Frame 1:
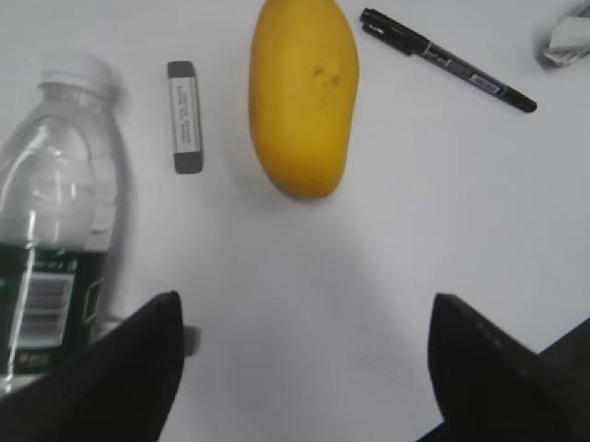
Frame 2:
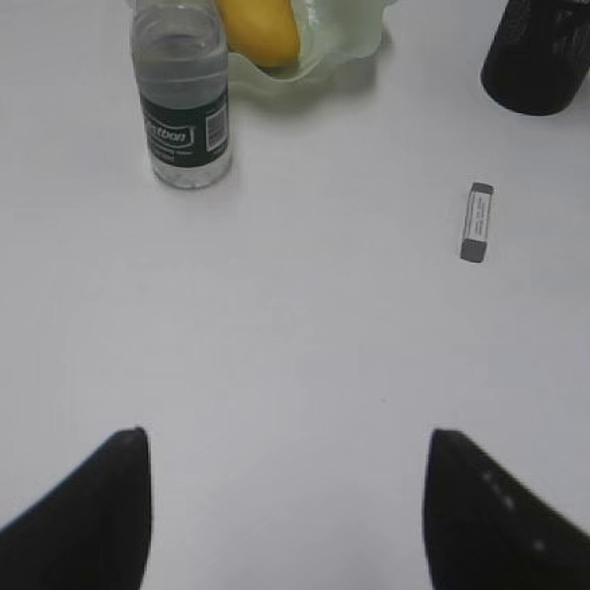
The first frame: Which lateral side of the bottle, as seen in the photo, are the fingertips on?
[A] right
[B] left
[A] right
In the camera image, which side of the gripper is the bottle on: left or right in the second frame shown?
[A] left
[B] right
[A] left
